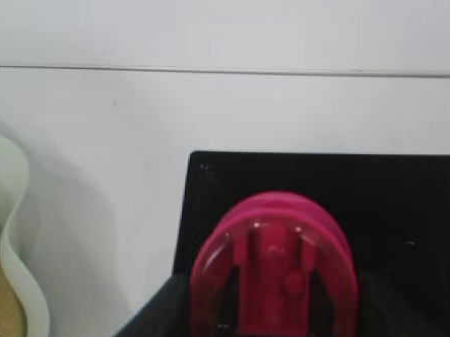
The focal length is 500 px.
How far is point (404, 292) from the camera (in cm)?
11.7
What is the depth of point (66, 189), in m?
0.260
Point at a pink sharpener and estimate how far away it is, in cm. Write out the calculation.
Position in the image: (273, 284)
Edge pixels: (190, 285), (357, 285)
Apparent size = 357 − 190 = 167 px
Actual size ≈ 3.6 cm
Distance = focal length × actual size / apparent size = 500 × 3.6 / 167 = 10.8 cm
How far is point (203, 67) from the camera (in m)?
0.270
